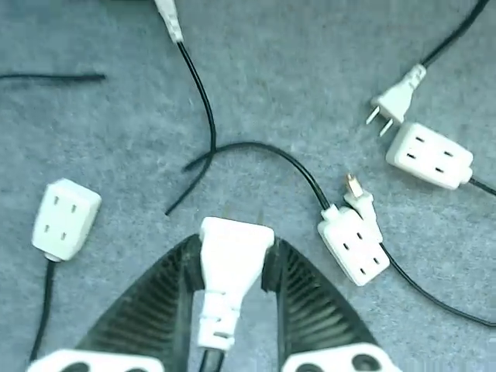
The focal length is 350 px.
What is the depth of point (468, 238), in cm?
25.6
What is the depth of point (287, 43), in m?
0.237
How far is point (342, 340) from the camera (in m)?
0.082
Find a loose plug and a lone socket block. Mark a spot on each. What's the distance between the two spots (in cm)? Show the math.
Loose plug: pixel (396, 99), depth ≈ 23.3 cm
Lone socket block: pixel (65, 218), depth ≈ 23.3 cm
Gap across the image ≈ 23.4 cm
Depth gap = 23.3 - 23.3 = 0.0 cm
Distance = √(gap across the image² + depth gap²) = √(23.4² + 0.0²) = 23.4 cm
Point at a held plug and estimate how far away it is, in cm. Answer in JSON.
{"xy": [229, 267], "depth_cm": 11.4}
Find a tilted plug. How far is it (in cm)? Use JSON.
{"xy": [357, 199], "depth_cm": 23.5}
